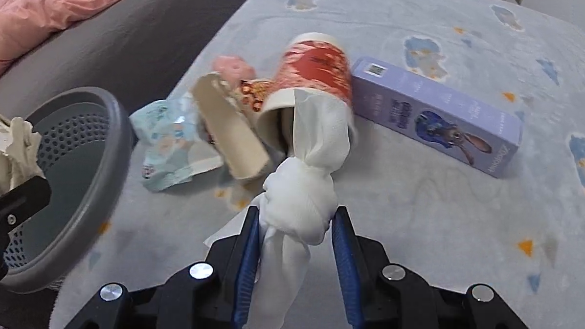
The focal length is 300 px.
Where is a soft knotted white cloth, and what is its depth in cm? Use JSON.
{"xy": [298, 202], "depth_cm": 11.0}
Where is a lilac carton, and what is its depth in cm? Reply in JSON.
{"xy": [395, 98], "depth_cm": 22.6}
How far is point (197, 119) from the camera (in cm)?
25.1
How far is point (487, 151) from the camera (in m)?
0.200
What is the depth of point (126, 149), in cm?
25.2
